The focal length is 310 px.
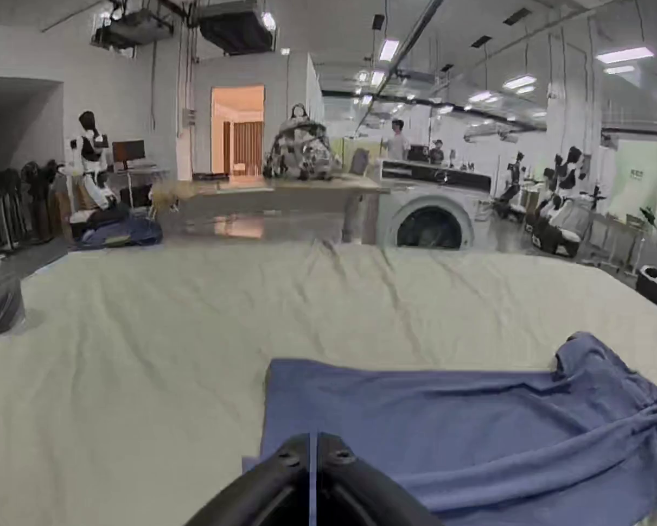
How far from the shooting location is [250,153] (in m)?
6.144

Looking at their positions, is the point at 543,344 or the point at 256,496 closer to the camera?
the point at 256,496

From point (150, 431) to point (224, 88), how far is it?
6.945 meters

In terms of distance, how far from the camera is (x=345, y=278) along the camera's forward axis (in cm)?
68.3

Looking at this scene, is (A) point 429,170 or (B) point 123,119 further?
(B) point 123,119

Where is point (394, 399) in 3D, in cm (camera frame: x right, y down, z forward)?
(7.9, 15.7, 33.3)

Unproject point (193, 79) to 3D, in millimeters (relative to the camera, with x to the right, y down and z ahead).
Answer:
(-2700, -3914, 5364)

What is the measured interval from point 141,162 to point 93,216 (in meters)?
2.508

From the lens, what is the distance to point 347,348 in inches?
16.98

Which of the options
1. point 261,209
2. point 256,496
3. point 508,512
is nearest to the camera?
point 256,496

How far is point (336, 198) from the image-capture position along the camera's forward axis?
1188mm

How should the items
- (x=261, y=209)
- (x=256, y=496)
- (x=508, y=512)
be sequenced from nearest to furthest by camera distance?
(x=256, y=496), (x=508, y=512), (x=261, y=209)

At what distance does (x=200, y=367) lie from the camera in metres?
0.355

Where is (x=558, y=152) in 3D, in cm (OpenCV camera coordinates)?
(485.4, -247.0, 517.5)

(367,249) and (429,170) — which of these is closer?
(367,249)

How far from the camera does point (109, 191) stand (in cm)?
302.6

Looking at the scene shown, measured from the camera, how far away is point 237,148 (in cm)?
611.8

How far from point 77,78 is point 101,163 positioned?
2.154 metres

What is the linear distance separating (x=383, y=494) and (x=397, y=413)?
276mm

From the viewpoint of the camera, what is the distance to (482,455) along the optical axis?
257mm

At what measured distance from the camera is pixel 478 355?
0.431 metres

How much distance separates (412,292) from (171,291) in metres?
0.489

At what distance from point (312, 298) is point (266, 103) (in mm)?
6305
